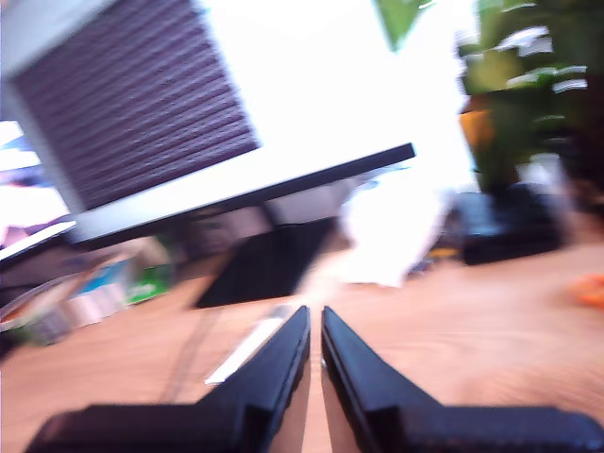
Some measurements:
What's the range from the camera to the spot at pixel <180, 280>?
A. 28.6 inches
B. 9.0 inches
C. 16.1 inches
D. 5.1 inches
A.
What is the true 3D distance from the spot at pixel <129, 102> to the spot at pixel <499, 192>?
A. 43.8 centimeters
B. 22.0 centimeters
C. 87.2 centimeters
A.
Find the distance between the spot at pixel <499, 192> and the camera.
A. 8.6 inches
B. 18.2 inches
B.
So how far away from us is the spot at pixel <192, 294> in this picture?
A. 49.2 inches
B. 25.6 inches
B.
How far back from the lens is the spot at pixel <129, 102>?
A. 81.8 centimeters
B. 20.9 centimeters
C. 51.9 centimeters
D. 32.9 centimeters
C.
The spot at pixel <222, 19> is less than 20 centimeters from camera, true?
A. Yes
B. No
B.
